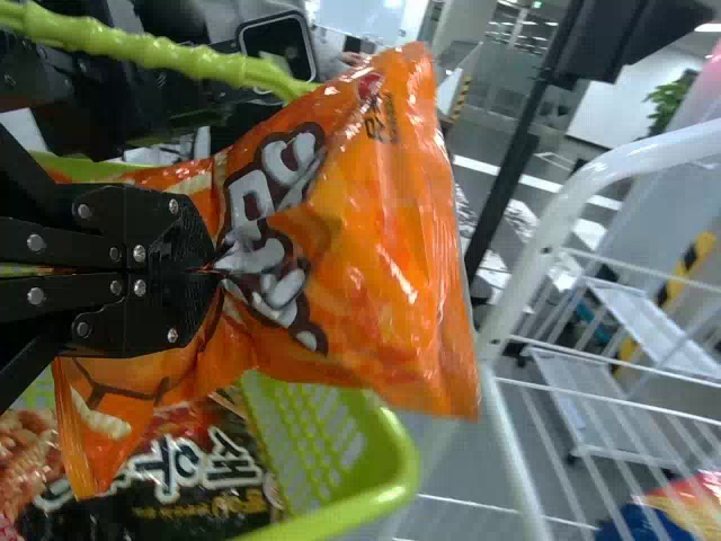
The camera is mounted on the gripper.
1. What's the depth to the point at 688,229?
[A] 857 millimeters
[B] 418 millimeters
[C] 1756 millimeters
C
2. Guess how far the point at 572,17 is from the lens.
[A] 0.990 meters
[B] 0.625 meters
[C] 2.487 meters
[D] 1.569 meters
D
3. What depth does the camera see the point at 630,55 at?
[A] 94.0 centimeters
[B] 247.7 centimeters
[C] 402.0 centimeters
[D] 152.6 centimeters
D
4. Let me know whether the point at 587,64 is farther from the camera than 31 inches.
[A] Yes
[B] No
A
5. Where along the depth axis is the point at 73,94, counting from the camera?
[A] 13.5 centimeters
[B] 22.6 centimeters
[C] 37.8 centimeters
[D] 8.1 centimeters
B
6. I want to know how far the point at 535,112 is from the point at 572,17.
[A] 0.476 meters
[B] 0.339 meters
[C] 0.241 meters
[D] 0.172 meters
B
